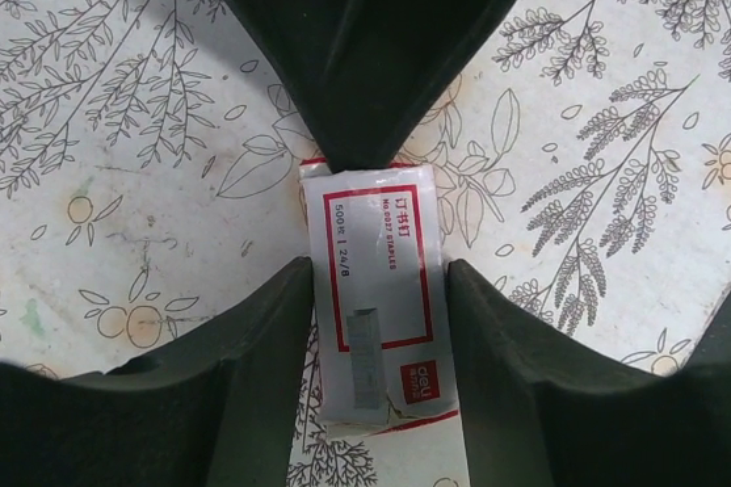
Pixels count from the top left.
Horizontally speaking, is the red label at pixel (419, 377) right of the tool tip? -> yes
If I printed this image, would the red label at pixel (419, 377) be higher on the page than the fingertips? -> no
